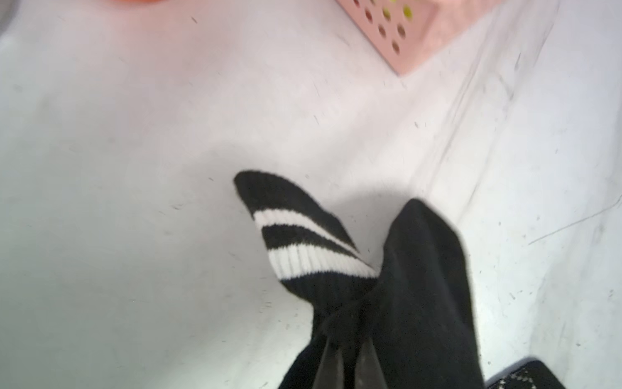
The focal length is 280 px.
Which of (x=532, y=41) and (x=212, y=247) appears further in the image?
(x=532, y=41)

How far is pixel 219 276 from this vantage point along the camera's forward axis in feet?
0.60

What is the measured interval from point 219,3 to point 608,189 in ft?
1.06

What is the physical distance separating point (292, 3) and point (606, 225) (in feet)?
0.93

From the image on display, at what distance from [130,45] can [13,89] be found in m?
0.07

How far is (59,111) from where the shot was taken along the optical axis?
0.20 metres

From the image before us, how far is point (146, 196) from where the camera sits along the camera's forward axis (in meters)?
0.19

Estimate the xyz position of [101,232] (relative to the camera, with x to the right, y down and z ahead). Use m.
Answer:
(-0.128, 0.022, 0.189)

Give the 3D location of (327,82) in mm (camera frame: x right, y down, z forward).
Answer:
(13, -76, 203)

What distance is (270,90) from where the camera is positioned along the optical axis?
202 mm

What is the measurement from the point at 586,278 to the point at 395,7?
0.720 ft

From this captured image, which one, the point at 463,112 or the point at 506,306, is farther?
the point at 463,112

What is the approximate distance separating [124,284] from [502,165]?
264 mm

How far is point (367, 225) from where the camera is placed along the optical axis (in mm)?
188

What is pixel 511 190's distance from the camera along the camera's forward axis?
7.49 inches

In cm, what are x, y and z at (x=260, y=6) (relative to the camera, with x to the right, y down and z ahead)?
(-3.6, -13.2, 21.2)

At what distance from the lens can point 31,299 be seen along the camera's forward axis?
184 millimetres

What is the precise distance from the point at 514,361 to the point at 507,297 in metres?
0.04

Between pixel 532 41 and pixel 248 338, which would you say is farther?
pixel 532 41

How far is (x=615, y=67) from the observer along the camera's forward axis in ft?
0.67

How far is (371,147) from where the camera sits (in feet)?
0.64
